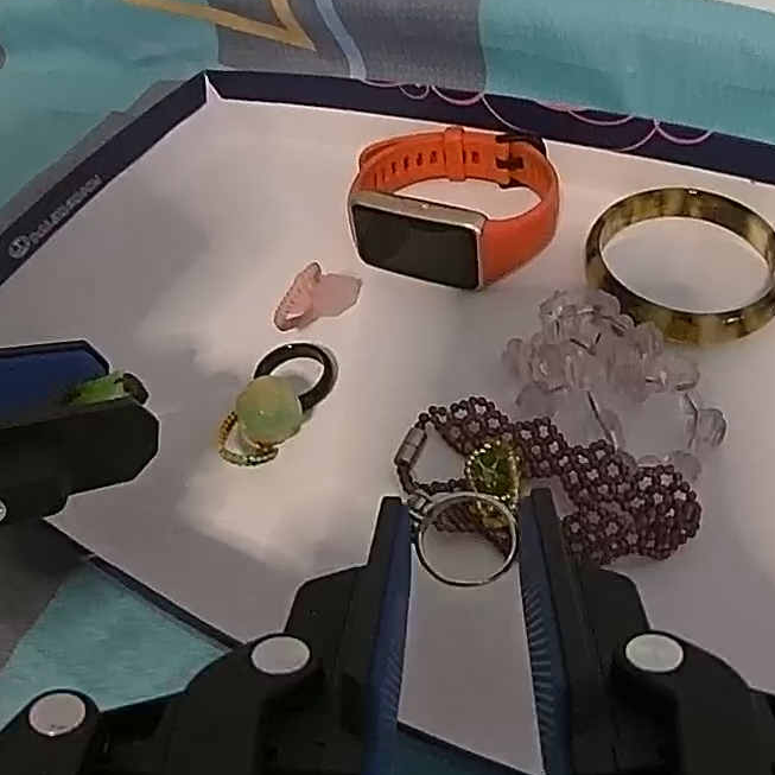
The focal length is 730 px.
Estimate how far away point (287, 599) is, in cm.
15.3
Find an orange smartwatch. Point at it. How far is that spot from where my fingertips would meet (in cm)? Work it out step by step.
Where the fingertips would meet: pixel (466, 538), depth: about 12.9 cm
Orange smartwatch: pixel (412, 239), depth: about 20.8 cm
Forward = object depth - fingertip depth = 20.8 - 12.9 = 7.9 cm
Right of the fingertips: about -1.5 cm
Down from the fingertips: about -6.5 cm
Distance = sqrt(forward^2 + right^2 + down^2) = sqrt(7.9^2 + (-1.5)^2 + (-6.5)^2) = 10.3 cm
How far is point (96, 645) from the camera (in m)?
0.147
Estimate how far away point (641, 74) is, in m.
0.274
